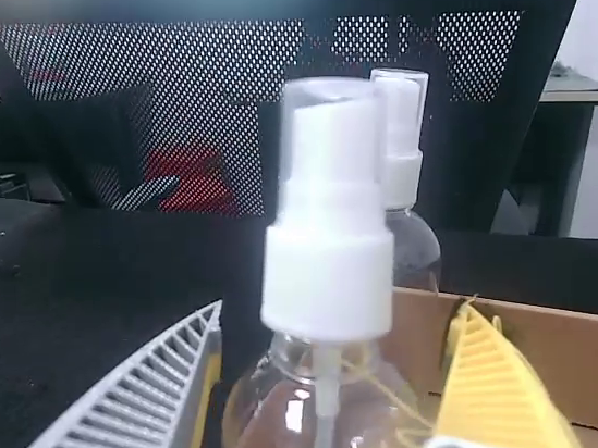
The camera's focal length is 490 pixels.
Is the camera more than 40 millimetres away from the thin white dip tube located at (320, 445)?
yes
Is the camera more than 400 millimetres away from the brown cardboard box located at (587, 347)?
no
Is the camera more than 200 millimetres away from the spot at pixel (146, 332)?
yes
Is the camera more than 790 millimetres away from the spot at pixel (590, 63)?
yes
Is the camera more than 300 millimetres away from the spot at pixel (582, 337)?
no
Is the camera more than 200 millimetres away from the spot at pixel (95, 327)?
yes
